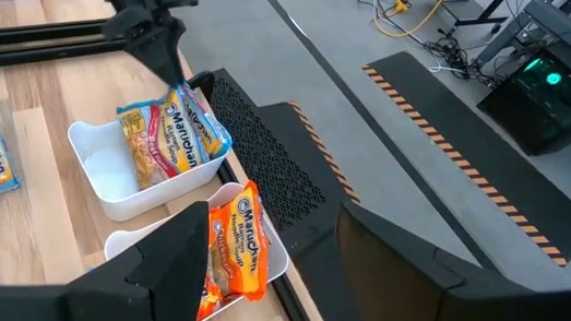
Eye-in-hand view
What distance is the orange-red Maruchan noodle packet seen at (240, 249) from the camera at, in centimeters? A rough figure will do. 43 centimeters
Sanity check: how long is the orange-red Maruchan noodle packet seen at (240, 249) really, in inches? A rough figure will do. 5 inches
